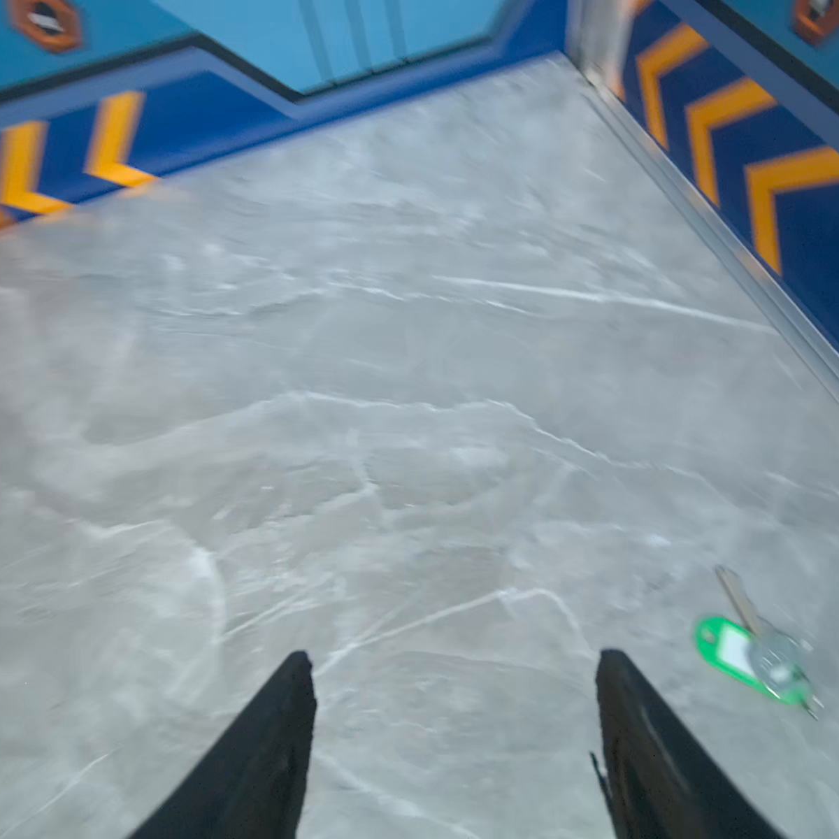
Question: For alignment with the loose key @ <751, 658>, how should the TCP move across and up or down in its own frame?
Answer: right: 14.2 cm / down: 11.2 cm

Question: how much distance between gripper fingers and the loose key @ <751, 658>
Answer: around 19.9 cm

